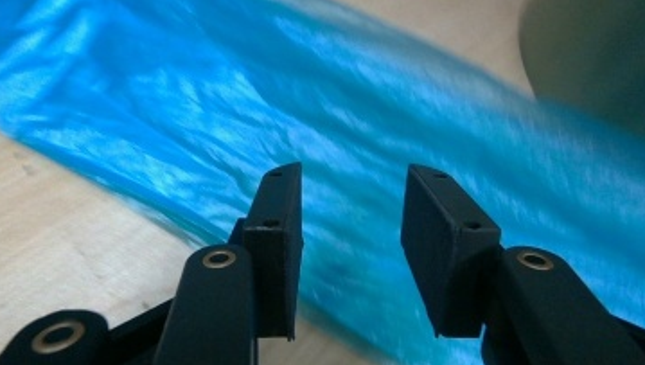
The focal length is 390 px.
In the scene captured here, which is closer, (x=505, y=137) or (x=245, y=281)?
(x=245, y=281)

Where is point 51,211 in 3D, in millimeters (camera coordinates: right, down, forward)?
(-93, 10, 132)

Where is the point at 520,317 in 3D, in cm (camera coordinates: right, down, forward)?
(3.1, 2.1, 6.1)

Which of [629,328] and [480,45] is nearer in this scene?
[629,328]

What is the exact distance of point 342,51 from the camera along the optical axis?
167 millimetres

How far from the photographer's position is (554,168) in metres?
0.15

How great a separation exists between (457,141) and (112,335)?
5.22 inches

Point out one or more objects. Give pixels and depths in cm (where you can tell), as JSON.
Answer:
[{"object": "bin", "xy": [620, 42]}, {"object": "bag", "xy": [315, 105], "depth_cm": 15.5}]

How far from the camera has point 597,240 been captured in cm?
14.2

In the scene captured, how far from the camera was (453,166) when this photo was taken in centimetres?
14.9

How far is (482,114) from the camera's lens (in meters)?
0.16

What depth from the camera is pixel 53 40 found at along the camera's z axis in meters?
0.16

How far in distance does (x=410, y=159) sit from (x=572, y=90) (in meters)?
0.08

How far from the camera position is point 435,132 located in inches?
6.09

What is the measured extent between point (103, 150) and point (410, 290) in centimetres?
12.0

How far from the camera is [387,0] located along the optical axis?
0.18m

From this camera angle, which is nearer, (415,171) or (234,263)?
(234,263)

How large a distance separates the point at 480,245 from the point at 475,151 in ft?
0.28
